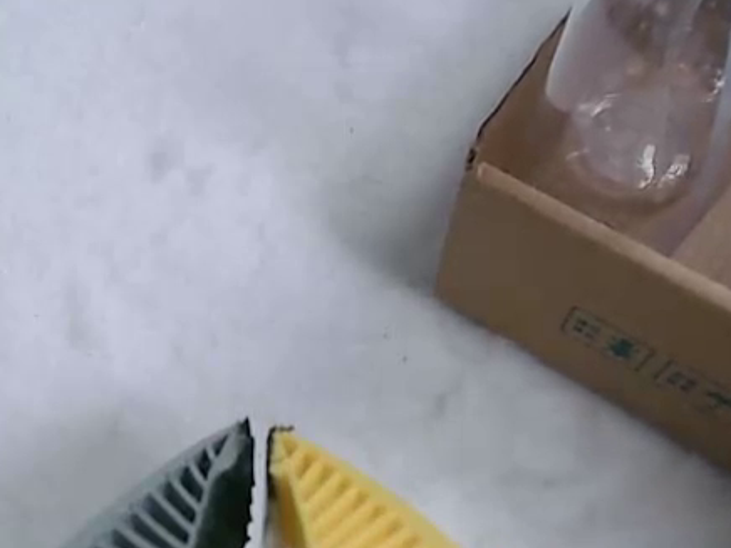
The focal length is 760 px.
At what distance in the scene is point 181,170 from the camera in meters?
0.220

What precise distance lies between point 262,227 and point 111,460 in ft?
0.245

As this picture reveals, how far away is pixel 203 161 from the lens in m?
0.222

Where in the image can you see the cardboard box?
(621, 339)

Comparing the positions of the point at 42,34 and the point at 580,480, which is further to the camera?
the point at 42,34

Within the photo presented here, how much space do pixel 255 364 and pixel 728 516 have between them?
0.114 metres

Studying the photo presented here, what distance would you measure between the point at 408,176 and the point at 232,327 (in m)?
0.067

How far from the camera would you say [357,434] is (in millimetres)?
181

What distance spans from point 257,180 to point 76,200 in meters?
0.052

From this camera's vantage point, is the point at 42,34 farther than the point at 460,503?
Yes

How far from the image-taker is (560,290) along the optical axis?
0.168 metres

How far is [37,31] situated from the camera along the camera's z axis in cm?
24.9

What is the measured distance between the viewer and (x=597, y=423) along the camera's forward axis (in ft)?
0.600

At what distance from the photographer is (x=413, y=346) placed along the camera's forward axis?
0.631 ft

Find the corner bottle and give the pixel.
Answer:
(671, 62)

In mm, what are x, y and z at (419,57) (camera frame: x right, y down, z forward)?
(17, -67, 243)

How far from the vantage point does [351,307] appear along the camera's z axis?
19.8 centimetres

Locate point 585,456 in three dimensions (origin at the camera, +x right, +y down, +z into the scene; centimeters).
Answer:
(5.1, 4.3, 17.9)
